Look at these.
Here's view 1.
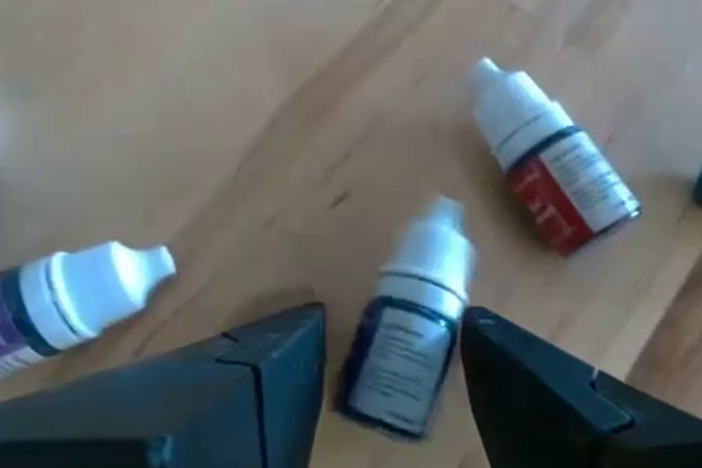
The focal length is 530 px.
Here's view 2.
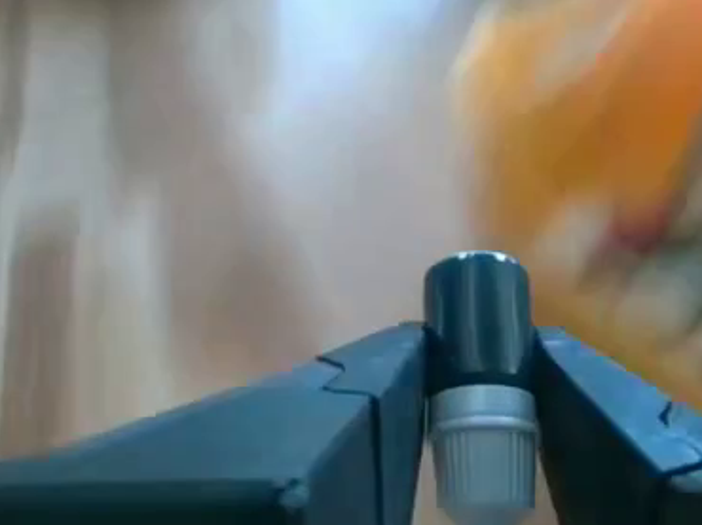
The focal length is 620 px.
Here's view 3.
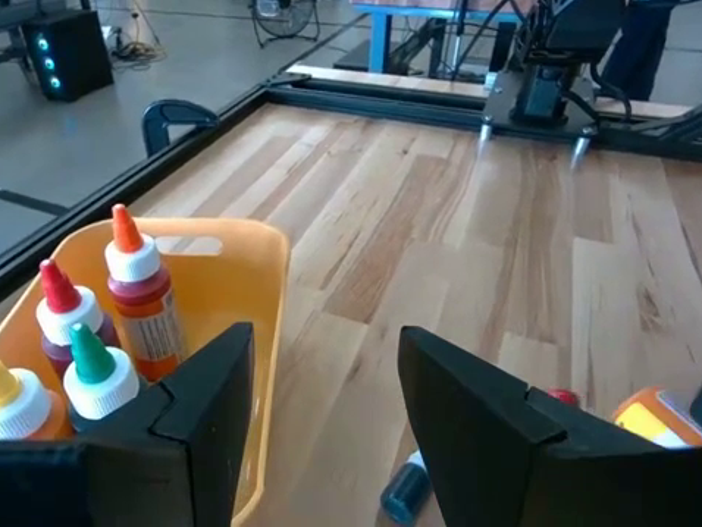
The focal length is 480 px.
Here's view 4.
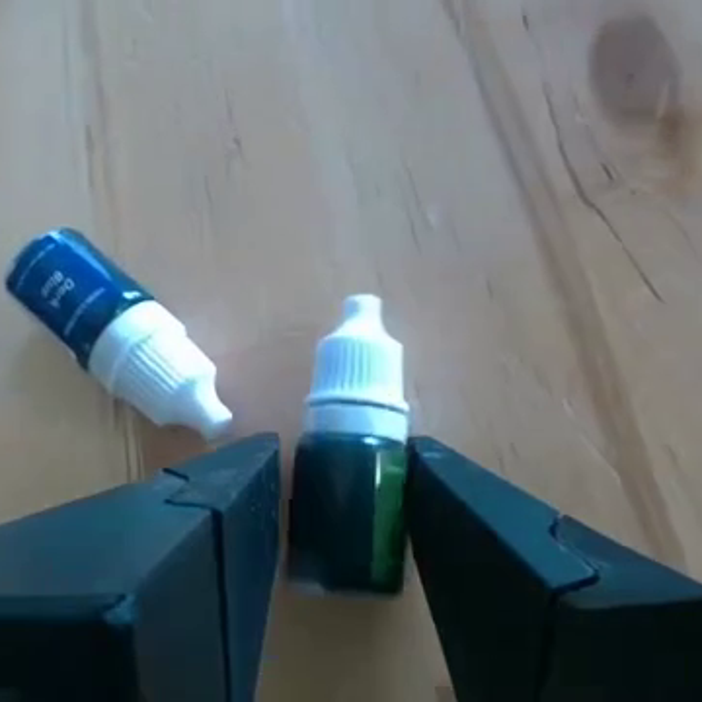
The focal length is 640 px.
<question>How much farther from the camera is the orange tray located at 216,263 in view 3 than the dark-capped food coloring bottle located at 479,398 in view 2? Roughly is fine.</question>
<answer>10 inches.</answer>
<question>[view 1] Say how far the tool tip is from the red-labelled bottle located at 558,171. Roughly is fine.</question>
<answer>2 inches.</answer>
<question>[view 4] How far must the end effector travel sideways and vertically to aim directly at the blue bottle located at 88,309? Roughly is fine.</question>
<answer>Left 2 inches and up 1 inch.</answer>
